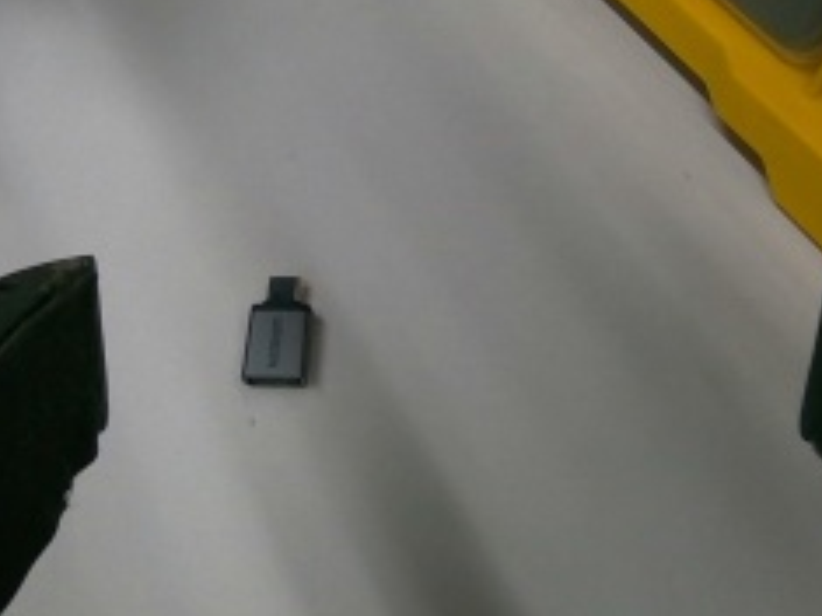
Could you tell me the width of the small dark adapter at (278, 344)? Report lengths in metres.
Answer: 0.014
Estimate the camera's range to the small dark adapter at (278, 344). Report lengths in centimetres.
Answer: 17.5
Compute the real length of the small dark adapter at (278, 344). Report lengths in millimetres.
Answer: 26
